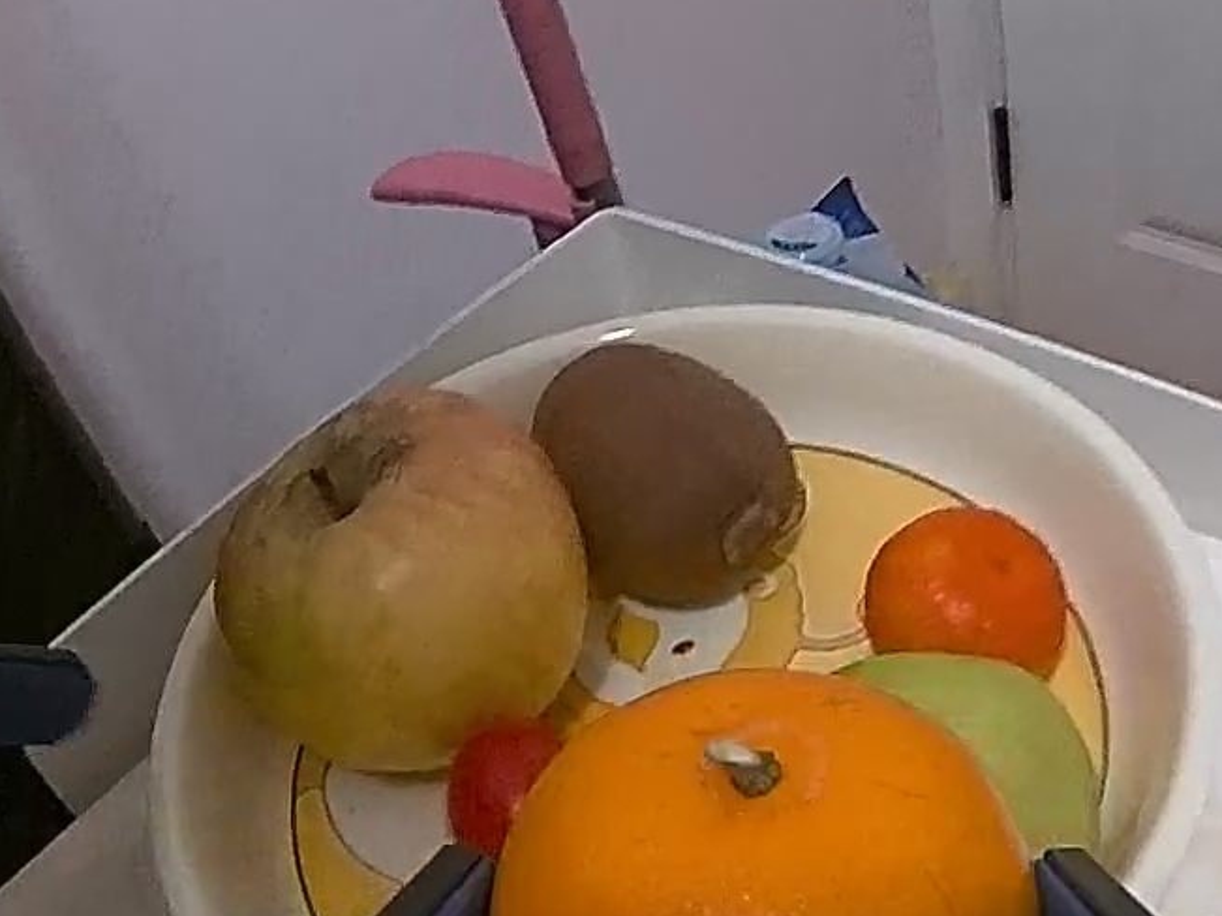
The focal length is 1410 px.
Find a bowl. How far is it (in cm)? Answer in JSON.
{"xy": [896, 417], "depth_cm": 31.4}
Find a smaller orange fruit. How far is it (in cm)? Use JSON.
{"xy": [969, 586], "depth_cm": 25.5}
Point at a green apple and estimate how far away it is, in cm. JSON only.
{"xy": [1031, 748], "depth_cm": 20.7}
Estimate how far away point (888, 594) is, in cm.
26.2
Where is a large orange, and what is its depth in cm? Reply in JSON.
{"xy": [759, 892], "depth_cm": 11.6}
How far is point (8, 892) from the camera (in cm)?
26.9
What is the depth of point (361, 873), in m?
0.263
